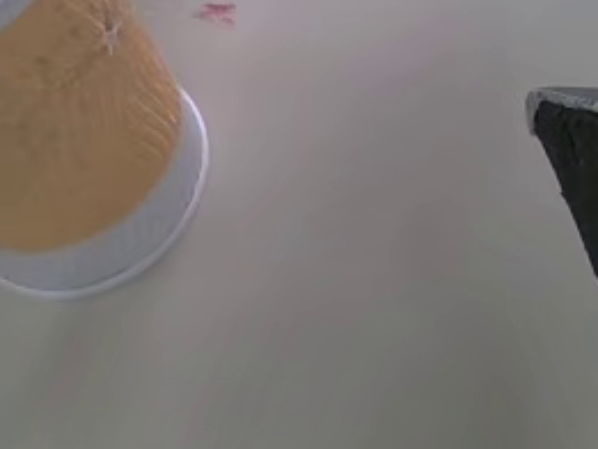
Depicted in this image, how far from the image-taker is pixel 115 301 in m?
0.217

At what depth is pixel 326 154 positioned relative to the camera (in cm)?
23.4

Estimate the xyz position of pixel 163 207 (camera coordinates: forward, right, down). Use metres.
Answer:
(0.222, -0.033, -0.004)

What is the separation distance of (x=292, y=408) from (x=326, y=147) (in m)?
0.070

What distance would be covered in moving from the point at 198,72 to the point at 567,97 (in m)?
0.165

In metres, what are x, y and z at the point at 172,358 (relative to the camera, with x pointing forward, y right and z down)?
(0.208, -0.029, 0.030)

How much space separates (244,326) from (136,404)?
0.030 m

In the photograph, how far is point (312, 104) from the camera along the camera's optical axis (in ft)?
0.799

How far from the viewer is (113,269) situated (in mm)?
220

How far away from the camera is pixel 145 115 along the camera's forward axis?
0.208 m

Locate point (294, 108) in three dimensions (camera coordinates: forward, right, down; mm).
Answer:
(243, -1, -31)

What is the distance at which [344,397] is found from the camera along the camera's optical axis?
0.647 ft

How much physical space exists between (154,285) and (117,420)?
0.034 metres

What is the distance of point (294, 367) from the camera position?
20.3 centimetres

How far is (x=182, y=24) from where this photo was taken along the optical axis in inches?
10.36

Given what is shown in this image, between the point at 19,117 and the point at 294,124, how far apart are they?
0.272 ft

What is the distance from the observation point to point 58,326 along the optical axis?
0.214m
